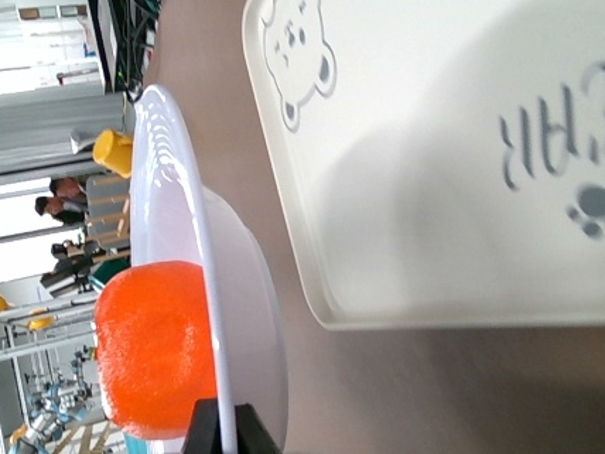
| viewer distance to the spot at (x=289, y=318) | 54 cm |
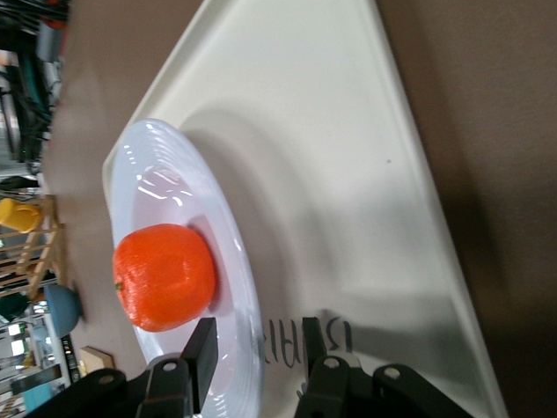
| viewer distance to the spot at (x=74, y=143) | 58 cm |
